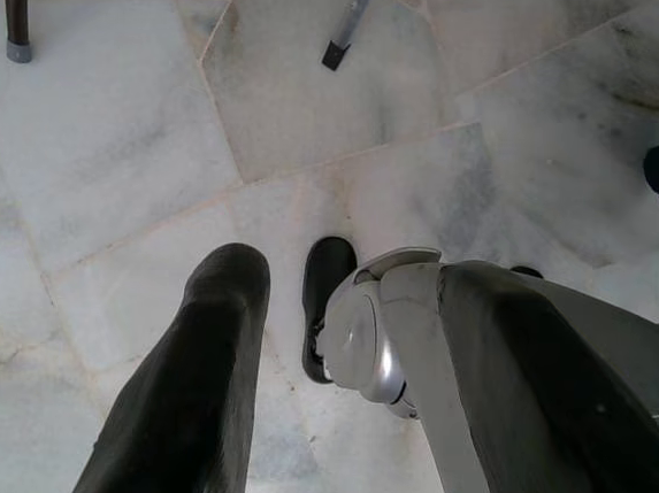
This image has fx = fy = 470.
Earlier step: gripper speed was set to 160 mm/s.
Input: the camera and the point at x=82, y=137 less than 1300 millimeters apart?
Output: yes
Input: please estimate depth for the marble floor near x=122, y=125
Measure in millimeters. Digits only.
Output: 606
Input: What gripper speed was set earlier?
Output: 160 mm/s
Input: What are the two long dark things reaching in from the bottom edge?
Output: Gripper fingers
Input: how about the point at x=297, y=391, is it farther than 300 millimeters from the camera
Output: yes
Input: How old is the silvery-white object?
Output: I can't tell its age from the photo.
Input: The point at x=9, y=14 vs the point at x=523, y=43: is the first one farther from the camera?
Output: no
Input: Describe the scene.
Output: The camera looks down past two dark gripper fingers at a floor of pale, grey-veined stone slabs. Between the fingers is a silvery-white object with a black, rounded part beside it. The ends of a couple of dark legs or poles show near the top edge.
